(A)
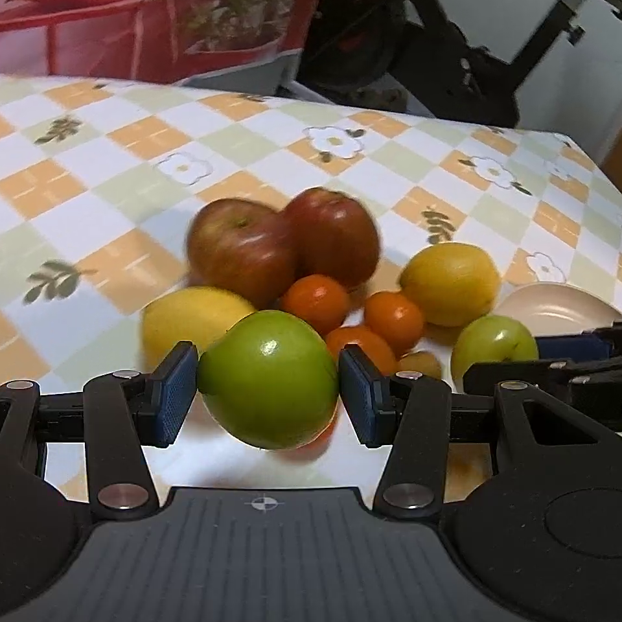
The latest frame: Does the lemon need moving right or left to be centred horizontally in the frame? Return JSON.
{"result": "left"}
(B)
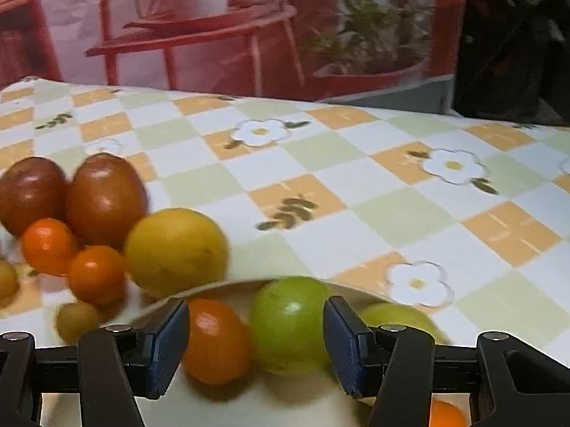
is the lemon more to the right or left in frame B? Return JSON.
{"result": "left"}
